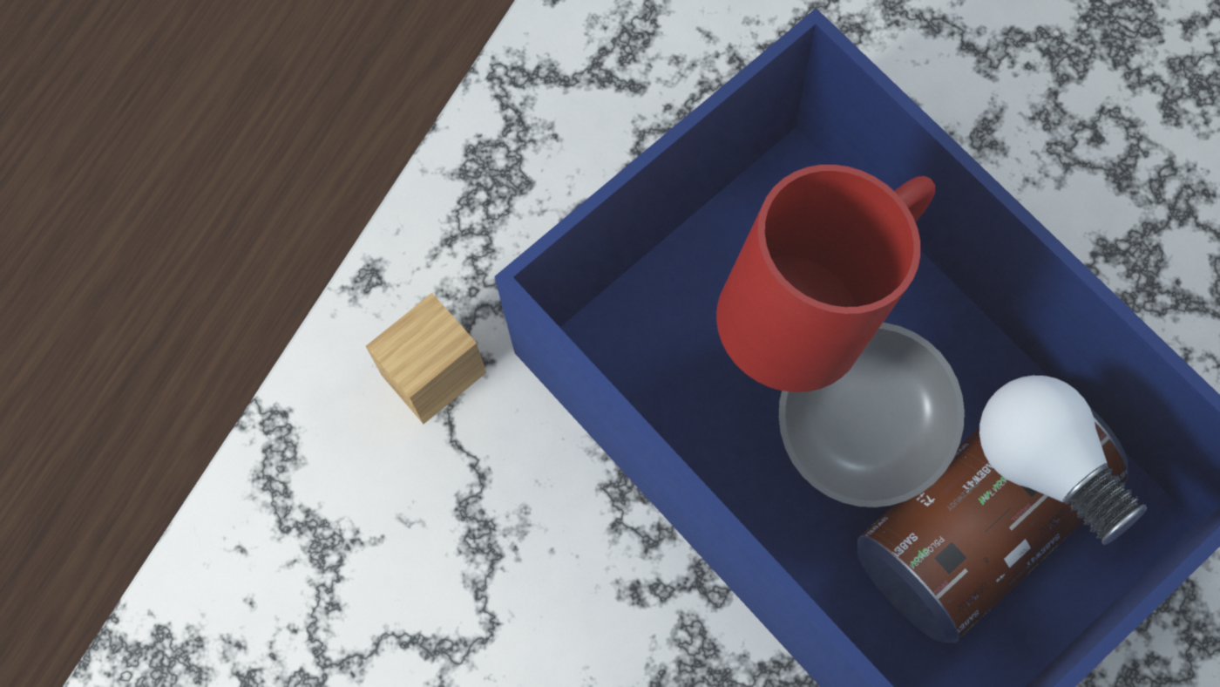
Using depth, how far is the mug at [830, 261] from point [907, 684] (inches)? Just about 8.2 inches.
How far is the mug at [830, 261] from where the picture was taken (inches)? About 31.7 inches.
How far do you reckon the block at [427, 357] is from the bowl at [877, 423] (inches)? About 8.7 inches.
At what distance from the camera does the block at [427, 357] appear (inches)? Its depth is about 32.8 inches.
